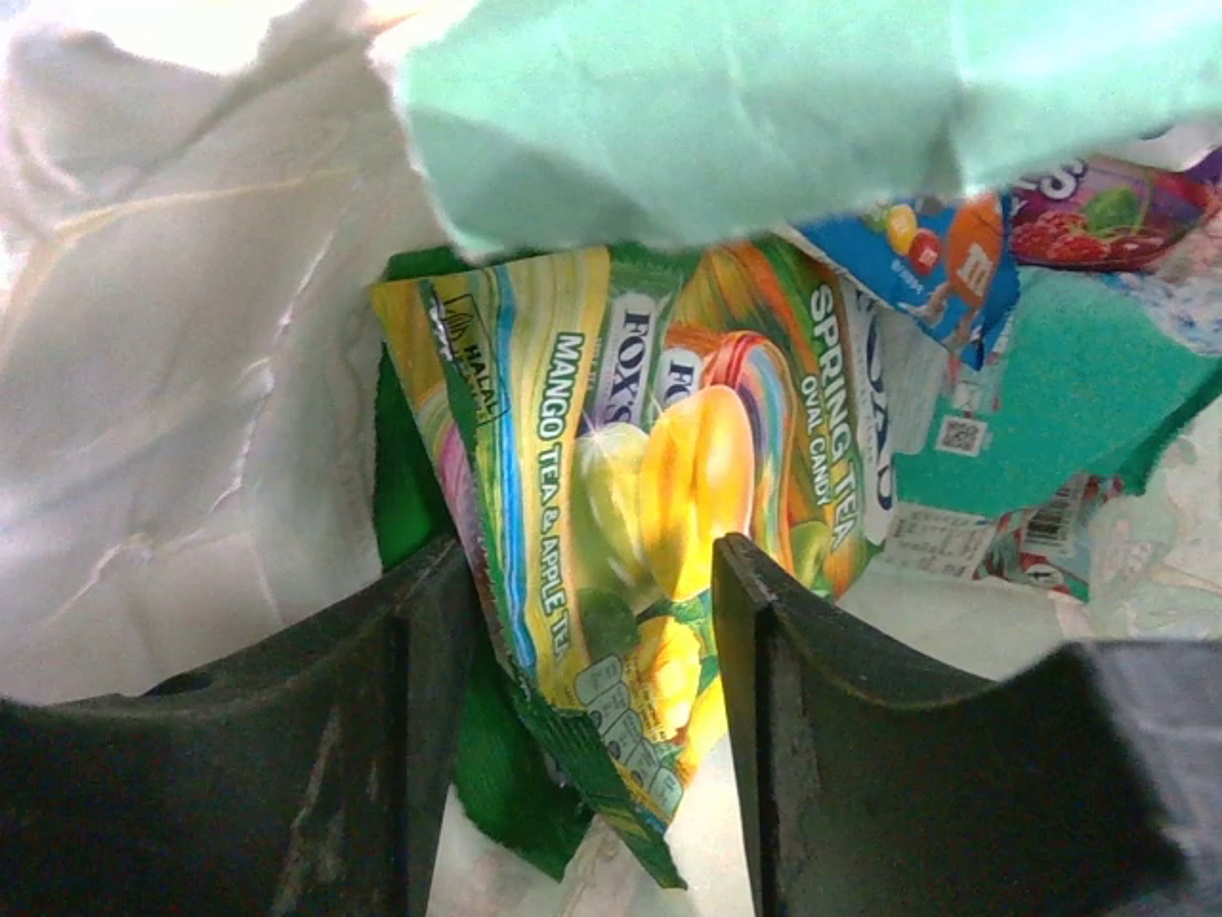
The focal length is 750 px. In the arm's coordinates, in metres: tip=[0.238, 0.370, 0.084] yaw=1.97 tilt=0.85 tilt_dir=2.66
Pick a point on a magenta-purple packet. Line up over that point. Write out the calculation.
Magenta-purple packet: at (1089, 203)
Going straight down, the gripper lands at: (609, 538)
Offset right in the picture ≈ 0.134 m
Offset up in the picture ≈ 0.061 m
Picture right, in the arm's axes = (cos(yaw), sin(yaw)) = (cos(1.97), sin(1.97)) = (-0.389, 0.921)
Picture up, in the arm's axes = (-sin(yaw), cos(yaw)) = (-0.921, -0.389)
Move = offset right × picture right + offset up × picture up = 0.134 × (-0.389, 0.921) + 0.061 × (-0.921, -0.389) = (-0.108, 0.100) m
Target = tip + move = (0.238, 0.370) + (-0.108, 0.100) = (0.130, 0.470) m
Distance to move = √((-0.108)² + 0.100²) = 0.147 m
Lined up before the move (within 0.02 m)? 0.147 ≥ 0.02, so no
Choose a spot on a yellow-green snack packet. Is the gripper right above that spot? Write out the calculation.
Yellow-green snack packet: at (650, 478)
Going straight down, the gripper lands at: (609, 538)
Offset right in the picture ≈ 0.001 m
Offset up in the picture ≈ 0.016 m
Picture right, in the arm's axes = (cos(yaw), sin(yaw)) = (cos(1.97), sin(1.97)) = (-0.389, 0.921)
Picture up, in the arm's axes = (-sin(yaw), cos(yaw)) = (-0.921, -0.389)
Move = offset right × picture right + offset up × picture up = 0.001 × (-0.389, 0.921) + 0.016 × (-0.921, -0.389) = (-0.015, -0.005) m
Target = tip + move = (0.238, 0.370) + (-0.015, -0.005) = (0.223, 0.365) m
Distance to move = √((-0.015)² + (-0.005)²) = 0.016 m
Lined up (within 0.02 m)? 0.016 < 0.02, so yes
